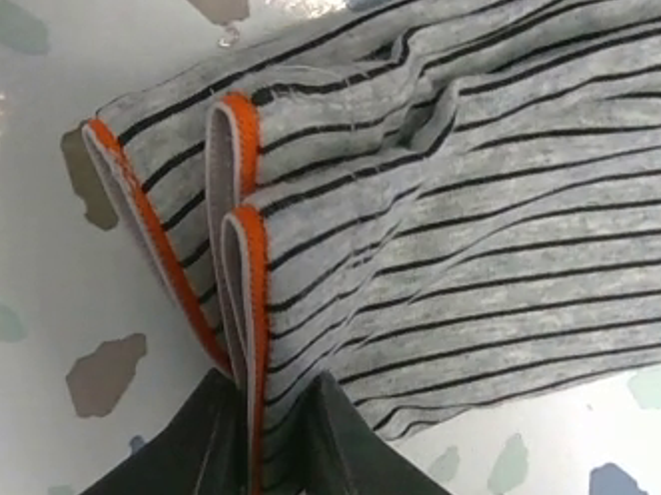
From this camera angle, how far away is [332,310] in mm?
133

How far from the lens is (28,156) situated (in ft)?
0.450

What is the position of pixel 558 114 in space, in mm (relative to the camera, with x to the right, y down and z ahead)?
(42, -25, 152)

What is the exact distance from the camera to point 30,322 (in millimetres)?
145

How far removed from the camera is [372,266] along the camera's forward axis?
14.4 cm

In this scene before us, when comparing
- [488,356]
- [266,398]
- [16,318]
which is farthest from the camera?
[488,356]

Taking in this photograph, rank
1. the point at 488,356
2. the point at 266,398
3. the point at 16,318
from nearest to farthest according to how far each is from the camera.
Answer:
the point at 266,398, the point at 16,318, the point at 488,356

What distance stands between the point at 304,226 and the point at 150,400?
5.9 centimetres

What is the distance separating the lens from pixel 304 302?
0.124 meters

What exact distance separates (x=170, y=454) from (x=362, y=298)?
5.7 centimetres

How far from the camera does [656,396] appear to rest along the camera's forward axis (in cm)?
18.5

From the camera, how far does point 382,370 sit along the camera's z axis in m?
0.160

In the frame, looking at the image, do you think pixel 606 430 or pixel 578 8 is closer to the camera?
pixel 578 8

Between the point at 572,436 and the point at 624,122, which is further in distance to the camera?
the point at 572,436

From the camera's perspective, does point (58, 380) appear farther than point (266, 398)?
Yes

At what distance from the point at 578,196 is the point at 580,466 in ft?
0.222

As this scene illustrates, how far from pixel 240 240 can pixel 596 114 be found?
0.079m

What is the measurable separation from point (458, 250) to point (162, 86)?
0.064 metres

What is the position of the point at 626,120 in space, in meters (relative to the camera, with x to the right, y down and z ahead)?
(0.057, -0.024, 0.156)

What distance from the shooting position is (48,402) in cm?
15.0

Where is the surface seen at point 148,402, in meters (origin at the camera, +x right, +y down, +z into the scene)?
(-0.037, 0.031, 0.155)

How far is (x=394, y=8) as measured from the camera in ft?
0.470
